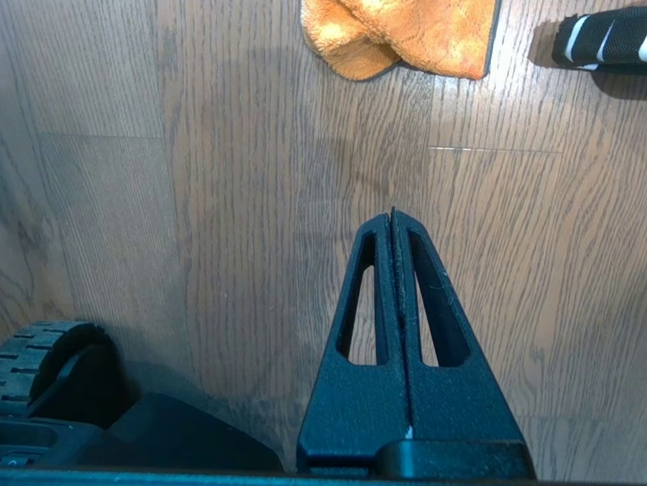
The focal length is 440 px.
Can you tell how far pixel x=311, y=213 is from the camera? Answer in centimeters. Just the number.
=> 44.4
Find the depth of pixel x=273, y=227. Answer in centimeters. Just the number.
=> 45.3
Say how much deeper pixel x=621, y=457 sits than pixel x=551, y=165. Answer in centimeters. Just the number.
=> 11.0
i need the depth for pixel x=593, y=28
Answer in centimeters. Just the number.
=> 29.5
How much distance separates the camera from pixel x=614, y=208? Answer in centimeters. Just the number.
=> 41.0
